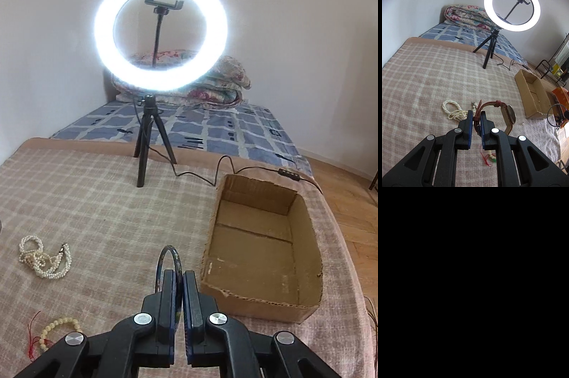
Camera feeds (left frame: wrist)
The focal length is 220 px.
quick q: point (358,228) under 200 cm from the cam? yes
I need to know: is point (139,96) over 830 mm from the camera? yes
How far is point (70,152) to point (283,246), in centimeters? ~60.6 cm
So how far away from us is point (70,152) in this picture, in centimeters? Roughly 58.2 cm.
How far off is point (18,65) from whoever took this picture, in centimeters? I'd estimate 47.5 cm.
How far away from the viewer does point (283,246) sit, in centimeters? 36.7 cm or so.
